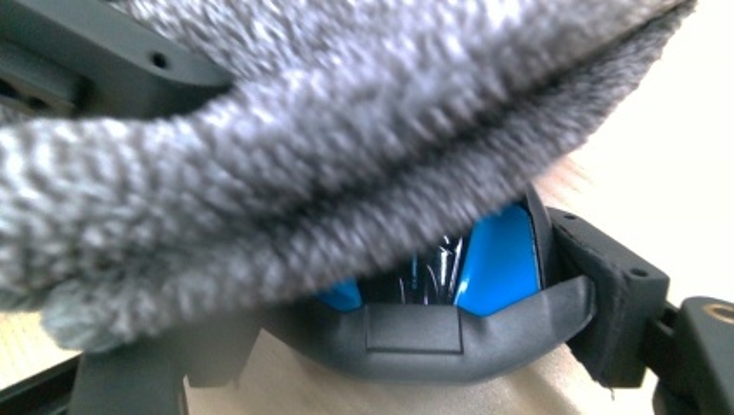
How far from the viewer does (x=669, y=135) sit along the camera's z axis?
13.2 cm

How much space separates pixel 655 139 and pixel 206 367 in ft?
0.508

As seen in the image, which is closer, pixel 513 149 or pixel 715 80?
pixel 513 149

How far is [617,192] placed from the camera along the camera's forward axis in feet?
0.394

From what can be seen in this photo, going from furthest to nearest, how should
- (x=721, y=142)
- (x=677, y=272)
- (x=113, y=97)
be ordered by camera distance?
(x=721, y=142), (x=677, y=272), (x=113, y=97)

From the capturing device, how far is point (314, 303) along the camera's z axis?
0.063 m

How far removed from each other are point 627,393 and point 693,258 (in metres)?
0.054

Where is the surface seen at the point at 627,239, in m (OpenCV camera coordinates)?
(0.078, 0.009, 0.111)

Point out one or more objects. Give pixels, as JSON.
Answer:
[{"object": "sock", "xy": [286, 147]}]

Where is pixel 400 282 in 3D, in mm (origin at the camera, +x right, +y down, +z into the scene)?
(6, 13, 68)

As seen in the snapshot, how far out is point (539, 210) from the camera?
0.250 ft

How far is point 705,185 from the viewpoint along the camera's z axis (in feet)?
0.399

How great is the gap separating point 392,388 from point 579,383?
0.151 feet

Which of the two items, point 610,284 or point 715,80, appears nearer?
point 610,284

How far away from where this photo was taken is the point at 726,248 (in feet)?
0.362

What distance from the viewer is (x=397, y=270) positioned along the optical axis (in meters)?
0.069

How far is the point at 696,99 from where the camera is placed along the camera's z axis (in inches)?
5.57

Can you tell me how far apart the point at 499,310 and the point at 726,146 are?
5.06 inches
